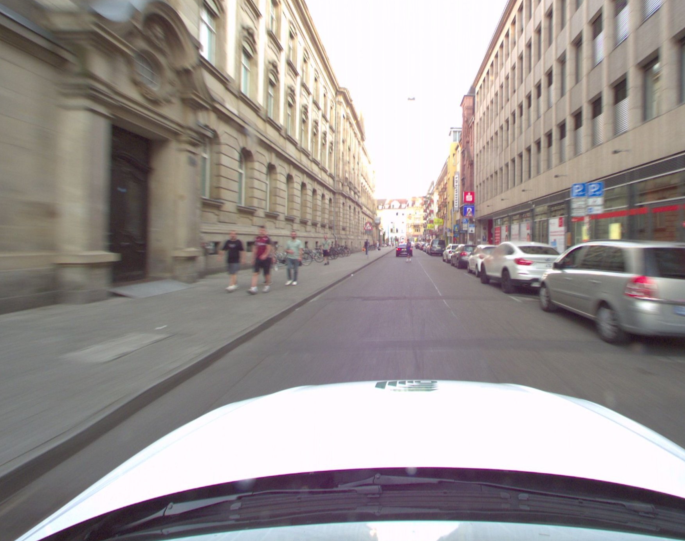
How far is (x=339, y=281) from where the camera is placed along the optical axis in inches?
604

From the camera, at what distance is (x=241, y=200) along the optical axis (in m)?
19.3

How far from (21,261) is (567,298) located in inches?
393

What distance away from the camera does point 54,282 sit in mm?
8375

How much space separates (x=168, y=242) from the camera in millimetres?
11582

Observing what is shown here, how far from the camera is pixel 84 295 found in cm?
846

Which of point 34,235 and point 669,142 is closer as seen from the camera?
point 34,235

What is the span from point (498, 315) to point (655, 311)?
9.99 feet

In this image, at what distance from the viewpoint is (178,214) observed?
11.7 metres

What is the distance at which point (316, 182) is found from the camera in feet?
104

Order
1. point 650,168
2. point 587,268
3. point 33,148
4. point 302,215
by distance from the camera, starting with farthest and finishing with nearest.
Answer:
point 302,215 → point 650,168 → point 33,148 → point 587,268

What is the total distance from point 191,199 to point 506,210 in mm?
23325

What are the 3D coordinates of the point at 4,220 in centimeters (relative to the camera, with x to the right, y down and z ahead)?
(-564, -90, 745)

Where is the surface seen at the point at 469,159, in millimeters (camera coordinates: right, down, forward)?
(15290, -13019, 42499)

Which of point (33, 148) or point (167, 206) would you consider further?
point (167, 206)

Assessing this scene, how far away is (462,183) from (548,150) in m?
27.9

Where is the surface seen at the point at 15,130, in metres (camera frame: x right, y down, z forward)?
(-5.62, -2.47, 7.46)

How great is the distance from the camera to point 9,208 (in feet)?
24.7

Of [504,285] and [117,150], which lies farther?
[504,285]

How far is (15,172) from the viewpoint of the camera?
7.52m

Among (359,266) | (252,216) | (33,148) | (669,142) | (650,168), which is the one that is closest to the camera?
(33,148)

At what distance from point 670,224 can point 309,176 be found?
23.2 m

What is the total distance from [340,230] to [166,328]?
1337 inches
